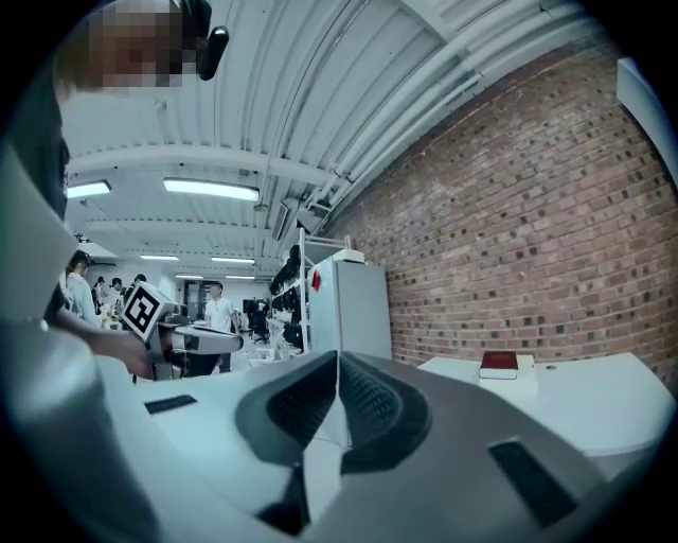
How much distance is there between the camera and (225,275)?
4455mm

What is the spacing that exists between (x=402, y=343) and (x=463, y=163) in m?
1.490

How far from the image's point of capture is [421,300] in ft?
3.784

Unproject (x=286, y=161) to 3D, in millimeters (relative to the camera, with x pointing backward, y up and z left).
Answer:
(-1689, 1355, 679)

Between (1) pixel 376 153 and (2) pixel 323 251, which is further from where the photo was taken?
(2) pixel 323 251

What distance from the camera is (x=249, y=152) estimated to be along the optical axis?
4.834 ft

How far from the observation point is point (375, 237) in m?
1.659

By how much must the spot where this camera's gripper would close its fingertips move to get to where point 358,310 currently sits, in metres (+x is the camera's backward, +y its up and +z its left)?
(-1.082, -0.240, -0.136)

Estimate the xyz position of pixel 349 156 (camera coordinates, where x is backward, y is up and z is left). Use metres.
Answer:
(-1.350, 1.113, -0.071)

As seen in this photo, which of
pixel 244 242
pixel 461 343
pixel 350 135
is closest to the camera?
pixel 461 343

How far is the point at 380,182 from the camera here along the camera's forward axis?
1.620m

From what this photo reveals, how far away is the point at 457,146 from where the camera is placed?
2.840 ft

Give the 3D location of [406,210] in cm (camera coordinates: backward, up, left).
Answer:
(-131.9, 54.5, -57.6)

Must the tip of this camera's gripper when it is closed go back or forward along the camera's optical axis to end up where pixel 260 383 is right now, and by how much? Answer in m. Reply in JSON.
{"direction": "back", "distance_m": 0.046}

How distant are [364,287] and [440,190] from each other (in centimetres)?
96.6

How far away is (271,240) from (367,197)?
2804mm

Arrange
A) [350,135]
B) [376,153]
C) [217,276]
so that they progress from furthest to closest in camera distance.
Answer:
[217,276] → [350,135] → [376,153]

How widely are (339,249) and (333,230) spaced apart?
0.769 metres

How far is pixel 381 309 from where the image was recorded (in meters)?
1.317

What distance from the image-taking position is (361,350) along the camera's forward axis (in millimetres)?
1130

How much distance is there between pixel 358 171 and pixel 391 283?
1.215m

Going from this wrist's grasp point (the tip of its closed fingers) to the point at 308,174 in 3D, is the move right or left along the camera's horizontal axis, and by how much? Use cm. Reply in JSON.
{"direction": "left", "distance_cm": 41.2}

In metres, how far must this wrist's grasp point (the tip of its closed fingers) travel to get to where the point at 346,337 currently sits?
1.069

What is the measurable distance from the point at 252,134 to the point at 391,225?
184.3 cm

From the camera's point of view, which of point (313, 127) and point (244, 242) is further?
point (244, 242)

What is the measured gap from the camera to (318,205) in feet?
7.101
